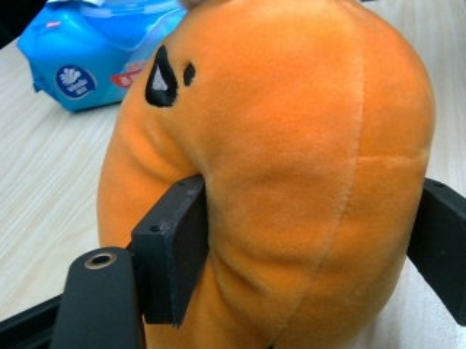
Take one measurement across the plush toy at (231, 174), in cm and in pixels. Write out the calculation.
Actual size ≈ 9.4 cm
Edge pixels: (102, 174), (423, 174)
Apparent size = 423 − 102 = 321 px
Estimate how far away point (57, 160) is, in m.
0.253
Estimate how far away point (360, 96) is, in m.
0.067
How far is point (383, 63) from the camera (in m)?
0.069
